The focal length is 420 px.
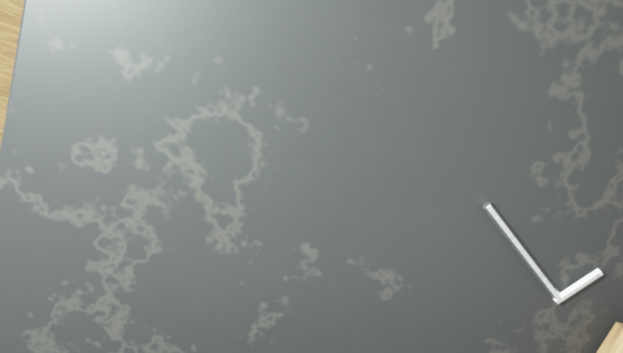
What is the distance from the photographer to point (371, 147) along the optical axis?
0.705ft

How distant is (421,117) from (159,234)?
152 millimetres

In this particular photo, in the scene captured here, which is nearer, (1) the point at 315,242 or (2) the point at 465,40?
(2) the point at 465,40

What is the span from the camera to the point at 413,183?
22.2cm

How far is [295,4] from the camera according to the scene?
192 millimetres

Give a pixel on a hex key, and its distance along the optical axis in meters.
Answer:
(534,265), 0.235 meters

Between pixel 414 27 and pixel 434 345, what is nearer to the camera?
pixel 414 27

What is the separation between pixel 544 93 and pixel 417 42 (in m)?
0.07

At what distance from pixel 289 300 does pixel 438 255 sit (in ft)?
0.29

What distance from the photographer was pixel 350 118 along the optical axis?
21.0 centimetres

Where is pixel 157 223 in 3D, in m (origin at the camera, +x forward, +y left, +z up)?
(0.224, 0.083, -0.026)

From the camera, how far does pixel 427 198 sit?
0.23 m

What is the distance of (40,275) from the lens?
232mm

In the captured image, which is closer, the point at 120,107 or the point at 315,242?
the point at 120,107

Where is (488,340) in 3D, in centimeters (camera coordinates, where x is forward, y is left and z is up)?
(25.7, -10.9, -10.1)

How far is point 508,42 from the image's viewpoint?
0.20m

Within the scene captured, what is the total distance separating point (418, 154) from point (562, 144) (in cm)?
7.6

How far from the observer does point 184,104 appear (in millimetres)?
205
